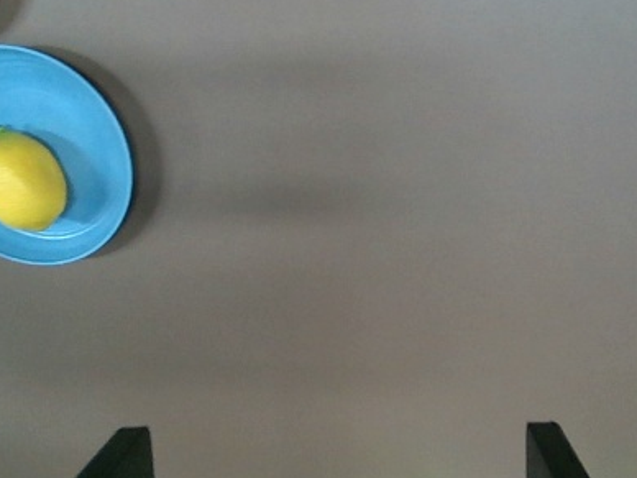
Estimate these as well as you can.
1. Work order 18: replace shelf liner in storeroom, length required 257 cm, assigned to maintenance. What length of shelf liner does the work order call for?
257 cm
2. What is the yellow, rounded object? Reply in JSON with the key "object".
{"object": "lemon"}
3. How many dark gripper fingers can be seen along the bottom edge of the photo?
two
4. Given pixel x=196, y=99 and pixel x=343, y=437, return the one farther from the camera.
pixel x=343, y=437
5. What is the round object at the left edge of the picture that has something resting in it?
a blue plate
